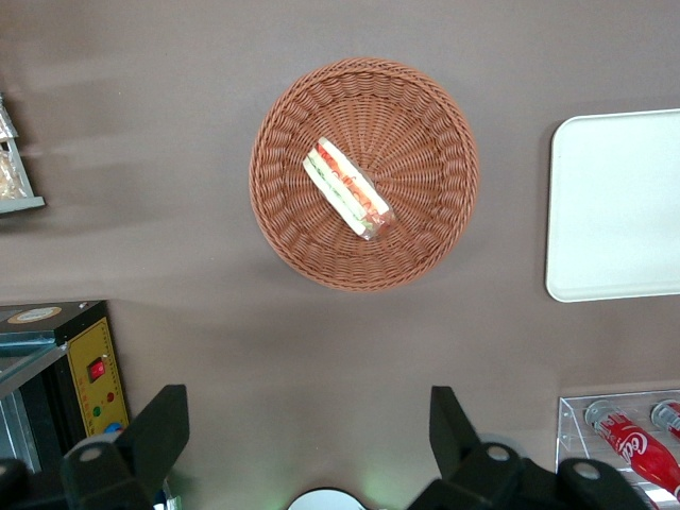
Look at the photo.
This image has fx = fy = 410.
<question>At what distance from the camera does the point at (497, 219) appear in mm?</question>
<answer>594 mm</answer>
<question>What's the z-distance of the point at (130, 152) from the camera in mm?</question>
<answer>571 mm</answer>
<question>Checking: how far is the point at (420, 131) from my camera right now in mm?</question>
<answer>552 mm</answer>
